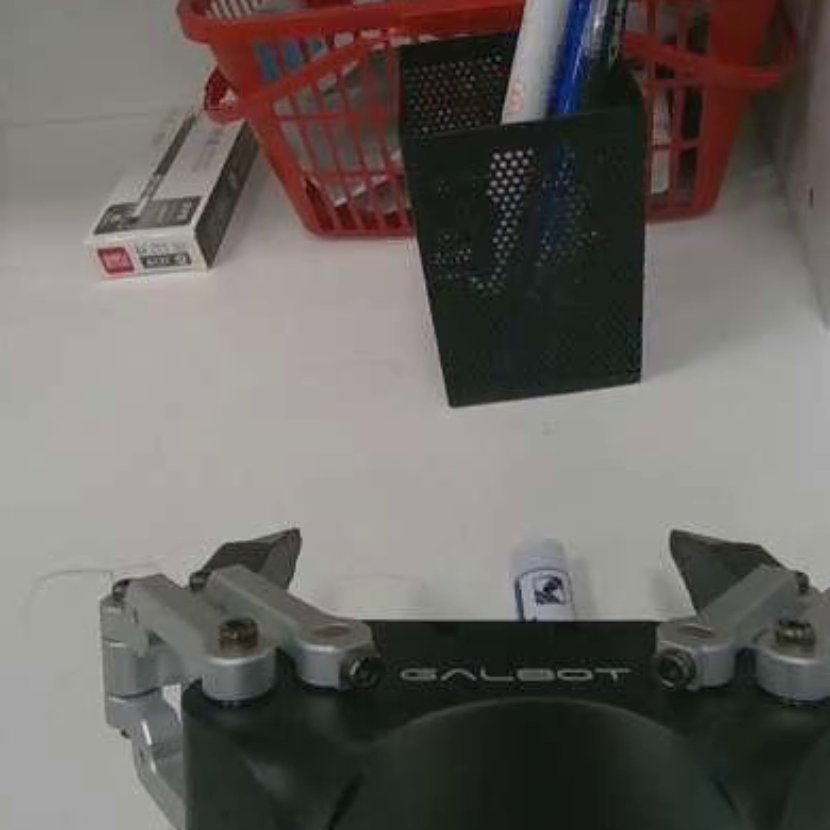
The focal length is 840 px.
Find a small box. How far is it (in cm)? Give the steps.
Location: (175, 192)
Endpoints: (137, 182), (228, 228)
Size in the image = √((228 − 137)² + (228 − 182)²) = 102 px
True size ≈ 5.4 cm
Distance from the camera = focal length × true size ÷ size in the image = 840 × 5.4 ÷ 102 = 44.5 cm
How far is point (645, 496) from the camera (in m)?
0.27
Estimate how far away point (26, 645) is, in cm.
26.0
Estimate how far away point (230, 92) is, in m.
0.38
